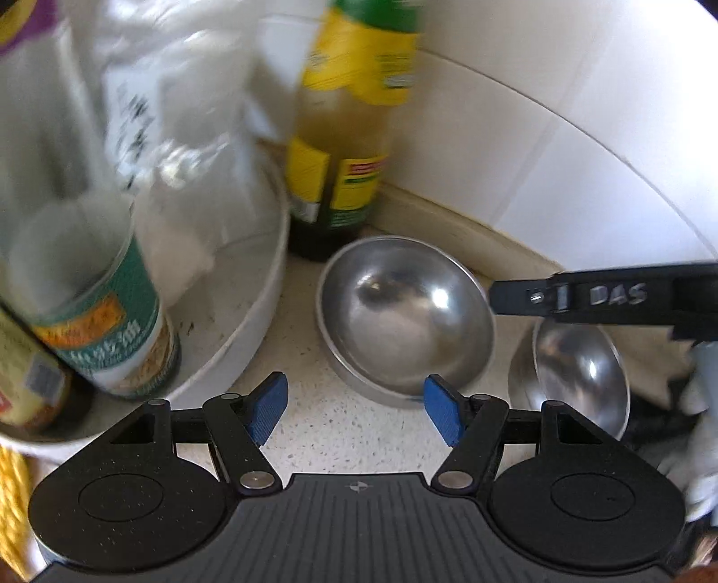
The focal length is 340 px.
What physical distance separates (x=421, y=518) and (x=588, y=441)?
0.054m

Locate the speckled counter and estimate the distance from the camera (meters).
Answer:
(355, 431), 0.195 meters

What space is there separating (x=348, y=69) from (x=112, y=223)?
12.8cm

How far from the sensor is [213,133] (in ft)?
0.369

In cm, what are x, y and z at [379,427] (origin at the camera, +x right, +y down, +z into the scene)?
(1.4, 7.7, 20.0)

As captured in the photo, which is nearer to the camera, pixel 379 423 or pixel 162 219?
pixel 162 219

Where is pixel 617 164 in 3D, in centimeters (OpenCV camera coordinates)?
(20.4, -10.9, 18.6)

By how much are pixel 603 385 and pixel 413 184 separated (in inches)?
9.17

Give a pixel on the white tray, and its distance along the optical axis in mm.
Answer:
(269,305), 172 mm

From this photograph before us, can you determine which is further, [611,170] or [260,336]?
[611,170]

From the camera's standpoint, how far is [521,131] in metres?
0.203

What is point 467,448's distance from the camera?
0.238ft

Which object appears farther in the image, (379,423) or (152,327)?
(379,423)

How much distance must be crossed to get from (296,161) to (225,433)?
6.67 inches

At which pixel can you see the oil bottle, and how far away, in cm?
[346, 148], 17.5 cm

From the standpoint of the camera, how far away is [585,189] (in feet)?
0.704

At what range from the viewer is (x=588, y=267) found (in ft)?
0.876

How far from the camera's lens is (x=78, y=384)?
0.138m

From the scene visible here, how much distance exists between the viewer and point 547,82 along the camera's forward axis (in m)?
0.167

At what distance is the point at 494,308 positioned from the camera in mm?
166
